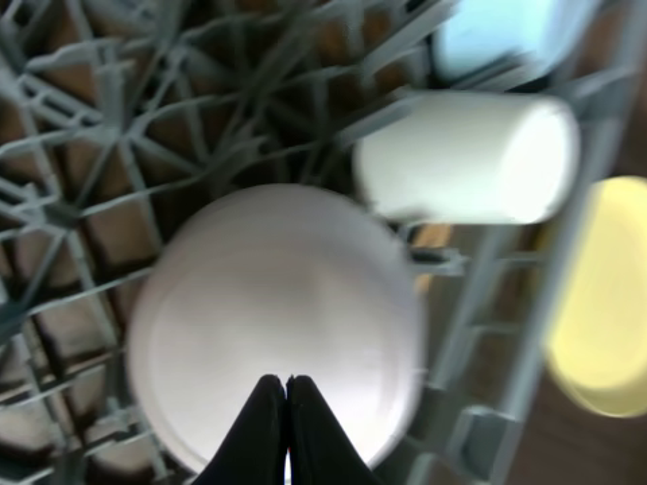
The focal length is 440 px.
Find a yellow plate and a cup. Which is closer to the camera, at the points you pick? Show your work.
Yellow plate: pixel (630, 315), depth ≈ 36.7 cm
Cup: pixel (471, 163), depth ≈ 19.9 cm
Depths: 19.9 < 36.7
Answer: cup
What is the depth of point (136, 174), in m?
0.223
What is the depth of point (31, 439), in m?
0.220
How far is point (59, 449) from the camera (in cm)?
21.2
